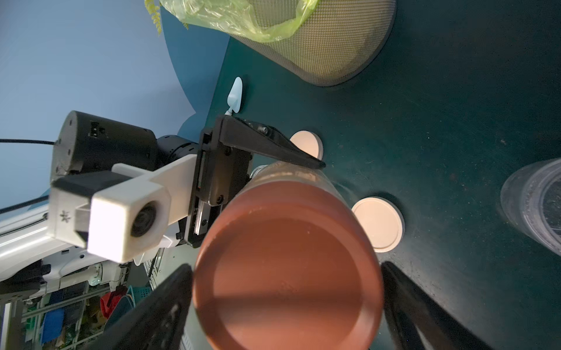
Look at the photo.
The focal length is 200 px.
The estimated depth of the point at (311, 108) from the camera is 42.1 centimetres.
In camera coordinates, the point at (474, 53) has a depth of 26.4 centimetres.
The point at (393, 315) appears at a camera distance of 8.5 centimetres.
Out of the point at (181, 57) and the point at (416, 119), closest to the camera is the point at (416, 119).
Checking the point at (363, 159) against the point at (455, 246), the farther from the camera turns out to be the point at (363, 159).
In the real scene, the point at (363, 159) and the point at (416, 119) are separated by 9.5 centimetres, point to point.
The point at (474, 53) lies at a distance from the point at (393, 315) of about 34.3 centimetres.
